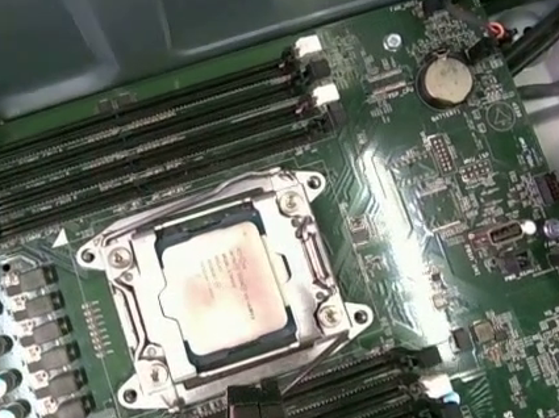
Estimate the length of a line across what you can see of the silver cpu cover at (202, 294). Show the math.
Real size ≈ 8.2 cm
Edges: (121, 323), (324, 253)
Size in the image = √((324 - 121)² + (323 - 253)²) = 215 px
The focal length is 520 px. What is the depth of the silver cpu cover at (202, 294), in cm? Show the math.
Depth = focal length × real size / size in the image = 520 × 8.2 / 215 = 19.8 cm
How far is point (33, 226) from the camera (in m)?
0.204
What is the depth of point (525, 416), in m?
0.202
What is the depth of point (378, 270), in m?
0.207
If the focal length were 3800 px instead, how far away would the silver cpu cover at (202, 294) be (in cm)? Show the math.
Depth = focal length × real size / size in the image = 3800 × 8.2 / 215 = 144.9 cm
